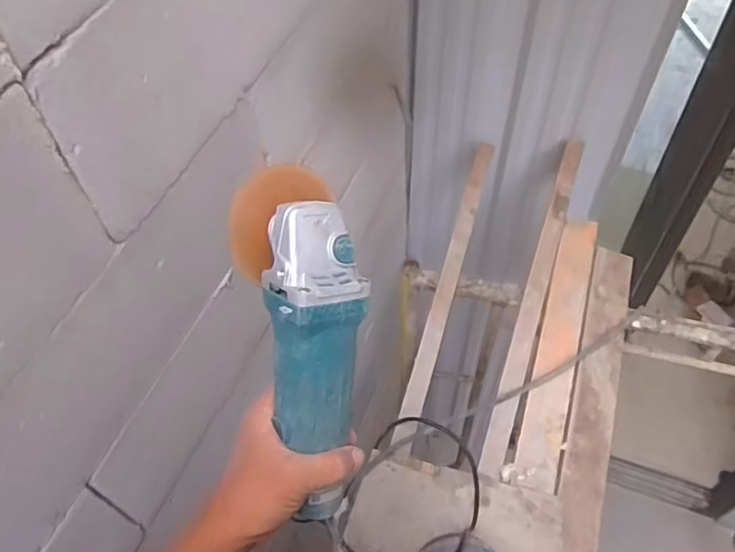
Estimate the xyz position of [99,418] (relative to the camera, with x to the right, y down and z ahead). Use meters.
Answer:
(-0.310, 0.165, 0.672)

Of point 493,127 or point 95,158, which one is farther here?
point 493,127

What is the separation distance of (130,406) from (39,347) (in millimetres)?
194

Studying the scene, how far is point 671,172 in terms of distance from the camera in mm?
1510

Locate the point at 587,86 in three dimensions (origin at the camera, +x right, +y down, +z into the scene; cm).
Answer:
(46.1, -39.4, 131.9)

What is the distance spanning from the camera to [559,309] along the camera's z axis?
3.719ft

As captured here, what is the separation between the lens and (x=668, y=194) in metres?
1.535

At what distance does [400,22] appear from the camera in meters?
1.292

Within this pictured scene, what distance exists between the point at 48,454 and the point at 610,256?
103.3 centimetres

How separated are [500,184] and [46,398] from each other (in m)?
1.257

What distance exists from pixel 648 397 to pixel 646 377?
3.34 inches

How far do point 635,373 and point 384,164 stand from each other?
178.2 centimetres

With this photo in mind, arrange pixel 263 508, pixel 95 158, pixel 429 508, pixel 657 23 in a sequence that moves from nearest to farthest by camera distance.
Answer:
pixel 263 508 < pixel 95 158 < pixel 429 508 < pixel 657 23

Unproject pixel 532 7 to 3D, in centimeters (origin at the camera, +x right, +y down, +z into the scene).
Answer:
(32.8, -53.0, 125.9)

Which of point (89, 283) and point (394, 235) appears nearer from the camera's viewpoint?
point (89, 283)

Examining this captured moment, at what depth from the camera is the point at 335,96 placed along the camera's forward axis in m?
1.099

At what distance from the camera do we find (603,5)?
1166 millimetres

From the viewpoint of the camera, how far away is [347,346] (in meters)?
0.444

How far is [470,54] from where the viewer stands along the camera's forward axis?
4.519 ft

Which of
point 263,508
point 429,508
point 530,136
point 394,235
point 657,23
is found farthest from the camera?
point 394,235

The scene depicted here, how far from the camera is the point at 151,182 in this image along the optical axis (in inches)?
25.81

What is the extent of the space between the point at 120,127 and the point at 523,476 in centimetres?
76.3

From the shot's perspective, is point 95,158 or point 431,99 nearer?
point 95,158
